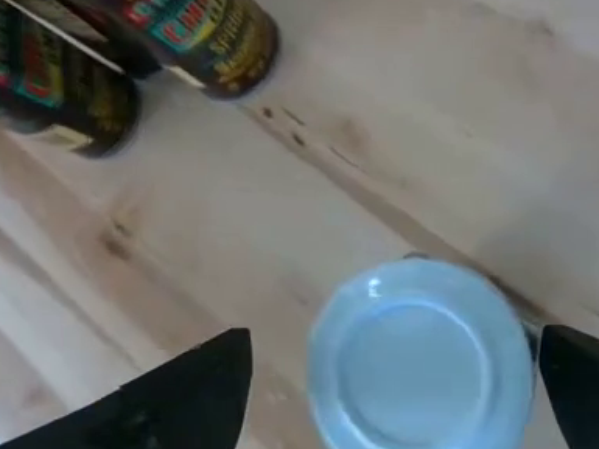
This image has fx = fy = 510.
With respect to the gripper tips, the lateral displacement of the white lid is 0.3 centimetres to the right.
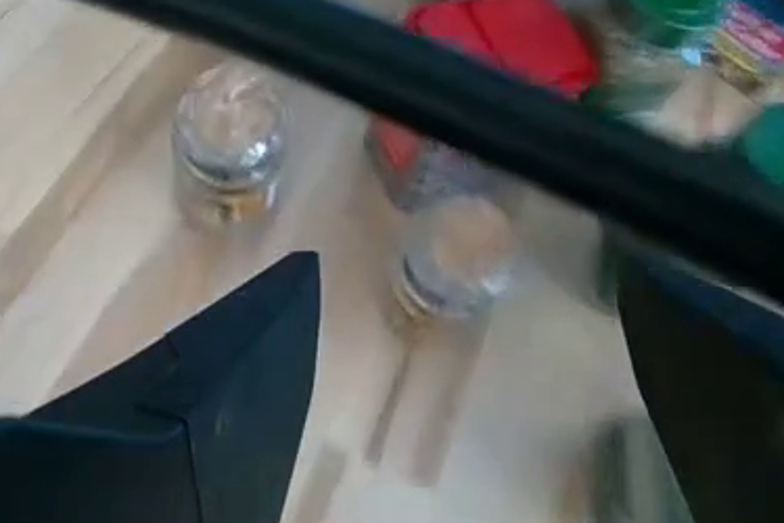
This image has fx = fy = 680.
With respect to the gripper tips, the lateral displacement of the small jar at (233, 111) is 7.1 centimetres to the left.
